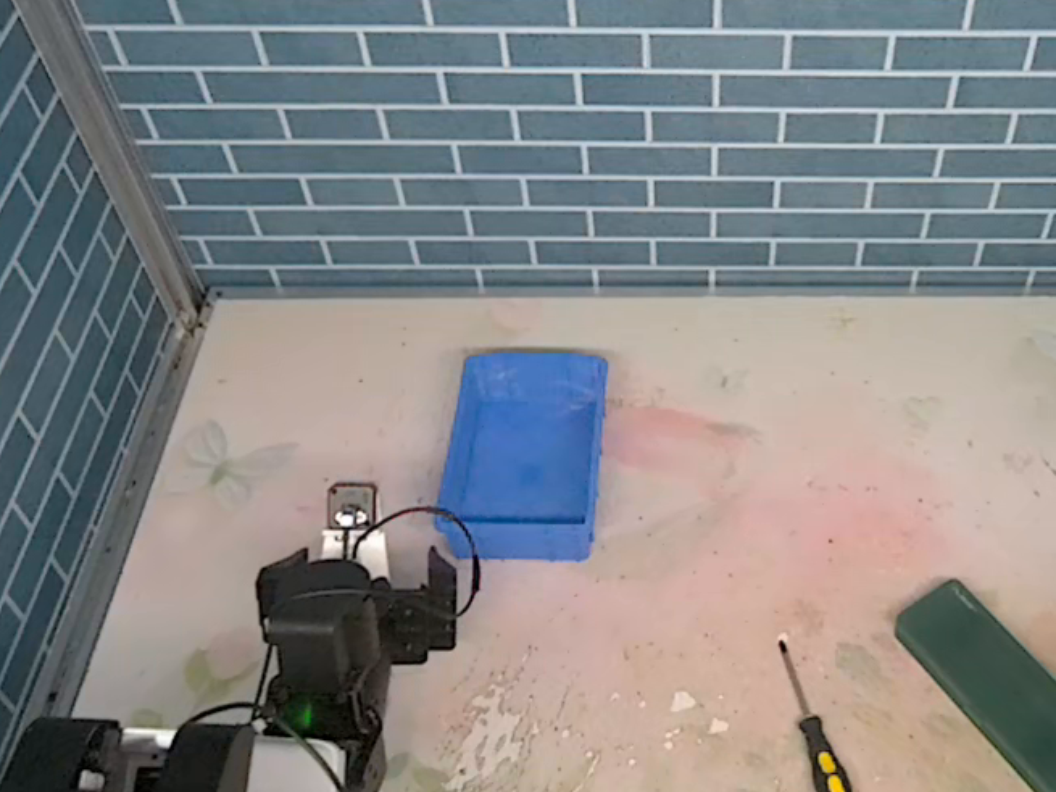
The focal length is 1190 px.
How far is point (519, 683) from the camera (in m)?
0.962
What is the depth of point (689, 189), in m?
1.165
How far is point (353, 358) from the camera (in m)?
1.189
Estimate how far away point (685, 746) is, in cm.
92.6
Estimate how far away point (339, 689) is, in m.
0.731
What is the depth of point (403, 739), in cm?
92.5
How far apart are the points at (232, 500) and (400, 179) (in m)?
0.345
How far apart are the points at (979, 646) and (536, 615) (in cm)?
36.7
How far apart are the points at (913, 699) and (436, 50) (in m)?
0.685
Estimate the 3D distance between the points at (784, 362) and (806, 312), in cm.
7.2
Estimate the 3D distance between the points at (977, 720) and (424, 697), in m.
0.438
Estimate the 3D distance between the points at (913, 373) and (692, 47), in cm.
38.2
